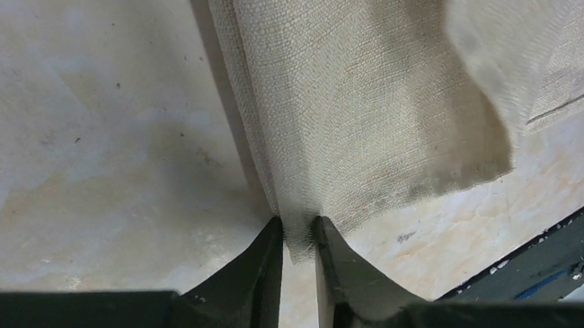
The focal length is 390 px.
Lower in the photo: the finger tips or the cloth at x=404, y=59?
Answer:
the finger tips
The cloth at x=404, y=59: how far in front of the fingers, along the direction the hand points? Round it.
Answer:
roughly 4cm
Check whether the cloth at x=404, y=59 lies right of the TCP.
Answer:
yep
